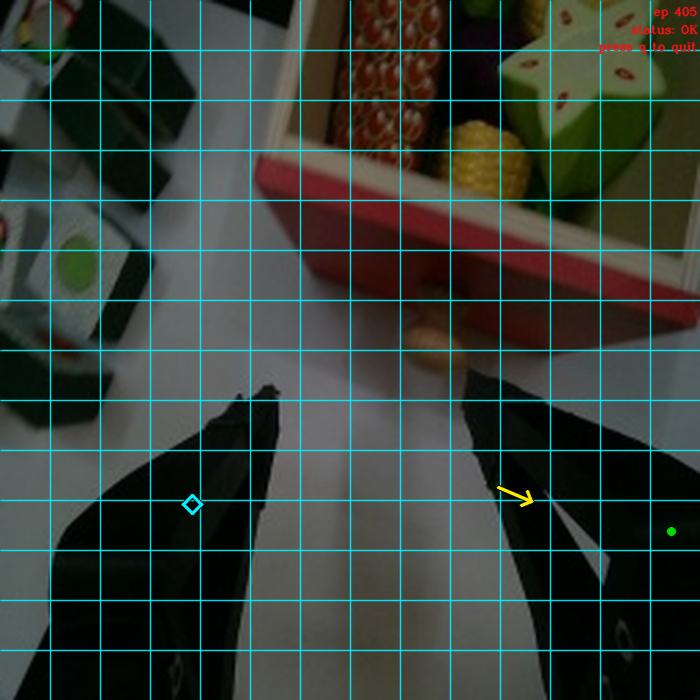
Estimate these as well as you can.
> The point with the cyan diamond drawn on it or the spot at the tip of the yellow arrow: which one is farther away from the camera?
the spot at the tip of the yellow arrow
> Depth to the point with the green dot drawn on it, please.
about 7.1 centimeters
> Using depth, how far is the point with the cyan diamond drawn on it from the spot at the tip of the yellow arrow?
about 8.7 centimeters
